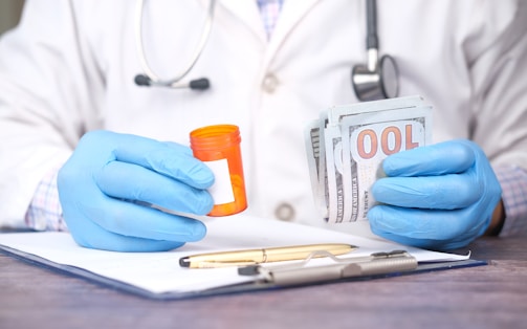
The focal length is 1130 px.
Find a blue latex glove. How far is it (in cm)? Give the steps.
Position in the image: (130, 191)
Edges: (58, 185), (212, 201)
Apparent size = sqrt((212 - 58)^2 + (201 - 185)^2) = 155 px
Actual size: about 11.6 cm
Depth = focal length * actual size / apparent size = 1130 * 11.6 / 155 = 84.6 cm
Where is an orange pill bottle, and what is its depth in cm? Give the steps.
Position in the image: (222, 166)
Edges: (212, 126), (233, 214)
Apparent size = sqrt((233 - 212)^2 + (214 - 126)^2) = 90 px
Actual size: about 6.6 cm
Depth = focal length * actual size / apparent size = 1130 * 6.6 / 90 = 82.9 cm
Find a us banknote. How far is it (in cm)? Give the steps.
Position in the image: (360, 151)
Edges: (314, 199), (412, 96)
Apparent size = sqrt((412 - 314)^2 + (199 - 96)^2) = 142 px
Actual size: about 10.4 cm
Depth = focal length * actual size / apparent size = 1130 * 10.4 / 142 = 82.8 cm
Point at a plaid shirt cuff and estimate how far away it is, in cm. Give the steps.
Position in the image: (46, 206)
Edges: (44, 229), (51, 170)
Apparent size = sqrt((51 - 44)^2 + (229 - 170)^2) = 59 px
Actual size: about 5.3 cm
Depth = focal length * actual size / apparent size = 1130 * 5.3 / 59 = 101.5 cm
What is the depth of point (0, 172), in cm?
103.6
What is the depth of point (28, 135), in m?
1.06
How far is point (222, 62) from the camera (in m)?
1.04
